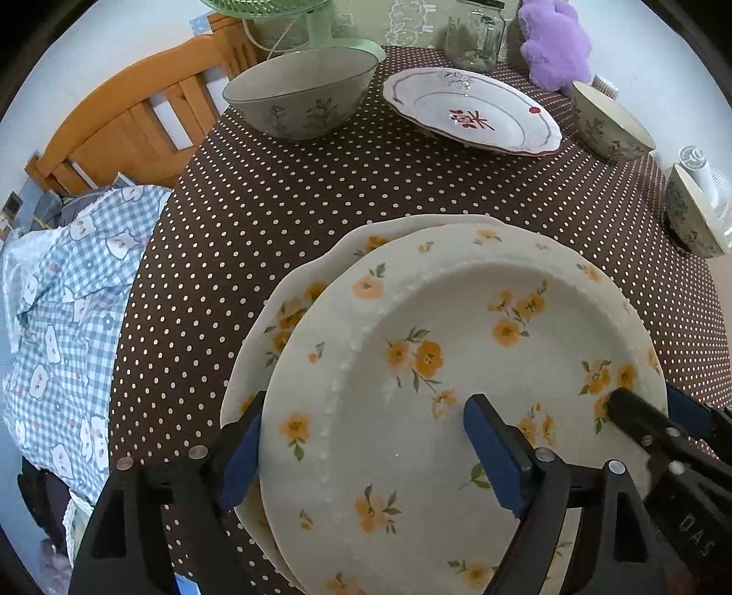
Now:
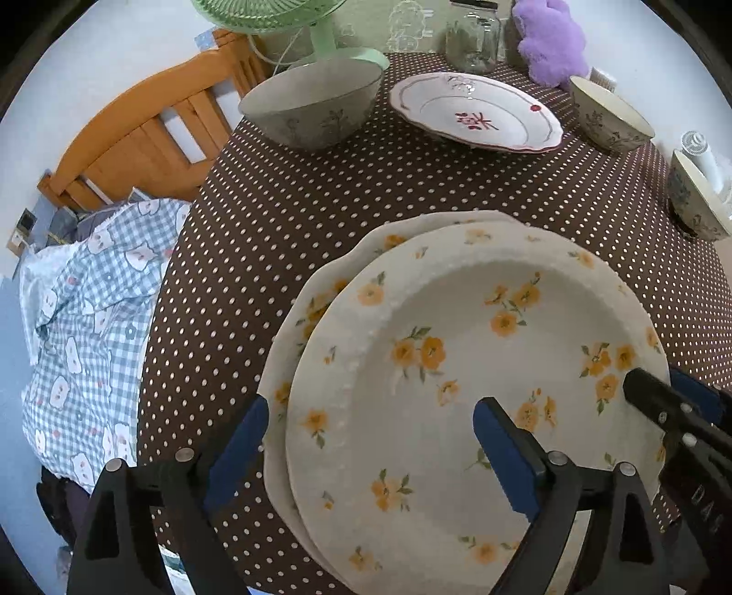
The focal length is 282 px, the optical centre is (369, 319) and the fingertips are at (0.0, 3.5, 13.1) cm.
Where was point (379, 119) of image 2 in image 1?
[369, 112]
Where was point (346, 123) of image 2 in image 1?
[334, 113]
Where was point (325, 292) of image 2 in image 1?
[297, 297]
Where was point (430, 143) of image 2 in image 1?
[421, 139]
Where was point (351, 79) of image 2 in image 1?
[343, 68]
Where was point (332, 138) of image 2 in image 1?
[318, 129]
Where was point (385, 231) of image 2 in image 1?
[367, 231]
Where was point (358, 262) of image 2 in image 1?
[337, 263]
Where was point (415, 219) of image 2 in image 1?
[399, 220]
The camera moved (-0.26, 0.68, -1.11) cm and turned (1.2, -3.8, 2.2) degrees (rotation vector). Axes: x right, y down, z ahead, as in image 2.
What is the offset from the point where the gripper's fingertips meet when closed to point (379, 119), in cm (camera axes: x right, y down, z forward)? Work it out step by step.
In image 1: (369, 112)
Lens distortion: too large to triangulate
Estimated depth ≈ 23.7 cm
Right of the camera ≈ 1.1 cm
Down from the camera ≈ -20.5 cm
Offset = (right, down, depth) - fingertips = (1.1, -20.5, 23.7) - (0.0, 3.5, 13.1) = (1.1, -24.0, 10.6) cm
Would closing now pinch that exact spot? no
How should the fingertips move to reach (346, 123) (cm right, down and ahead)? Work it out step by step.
In image 1: (334, 113)
Lens distortion: too large to triangulate
Estimated depth ≈ 17.8 cm
Right of the camera ≈ -1.7 cm
Down from the camera ≈ -15.1 cm
Offset = (right, down, depth) - fingertips = (-1.7, -15.1, 17.8) - (0.0, 3.5, 13.1) = (-1.7, -18.6, 4.7) cm
Would closing now pinch that exact spot? no
